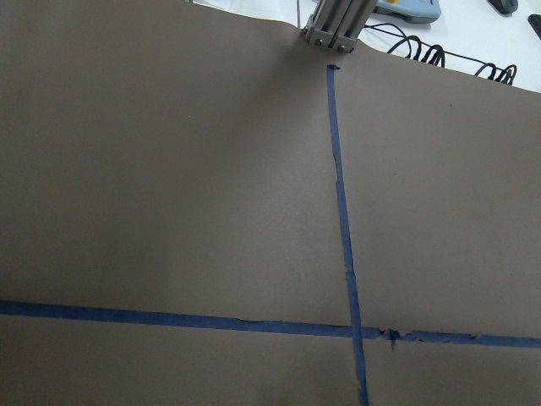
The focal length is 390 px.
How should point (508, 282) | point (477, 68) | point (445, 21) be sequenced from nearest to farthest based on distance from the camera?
point (508, 282), point (477, 68), point (445, 21)

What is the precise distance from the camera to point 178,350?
31.1 cm

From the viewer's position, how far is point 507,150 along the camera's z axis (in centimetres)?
54.5

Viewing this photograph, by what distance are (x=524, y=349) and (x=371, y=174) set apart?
24.0 centimetres

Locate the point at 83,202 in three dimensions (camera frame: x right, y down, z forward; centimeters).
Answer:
(-16.5, -0.2, 34.5)

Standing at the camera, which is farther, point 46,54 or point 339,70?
point 339,70

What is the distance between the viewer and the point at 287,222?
0.393 m

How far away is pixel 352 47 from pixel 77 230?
1.357ft

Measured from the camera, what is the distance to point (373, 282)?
1.275 ft

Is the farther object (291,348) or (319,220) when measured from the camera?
(319,220)

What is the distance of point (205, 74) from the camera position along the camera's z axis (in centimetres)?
45.4

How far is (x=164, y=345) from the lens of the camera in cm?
31.0

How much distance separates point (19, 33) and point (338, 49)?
1.242 ft

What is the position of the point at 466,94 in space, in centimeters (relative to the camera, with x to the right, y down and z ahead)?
(28.8, -16.4, 57.9)

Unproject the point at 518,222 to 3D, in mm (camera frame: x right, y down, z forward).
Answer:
(306, 22, 485)

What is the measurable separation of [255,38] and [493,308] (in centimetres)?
42.2

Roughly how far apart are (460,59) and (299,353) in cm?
73.1

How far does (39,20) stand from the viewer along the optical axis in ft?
1.391

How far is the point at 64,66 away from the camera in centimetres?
40.5

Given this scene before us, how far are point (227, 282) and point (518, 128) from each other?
0.497 m

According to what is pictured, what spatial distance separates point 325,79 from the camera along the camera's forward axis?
1.670 ft

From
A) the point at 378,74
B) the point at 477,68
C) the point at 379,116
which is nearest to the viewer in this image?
the point at 379,116

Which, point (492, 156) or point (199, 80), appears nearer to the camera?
point (199, 80)
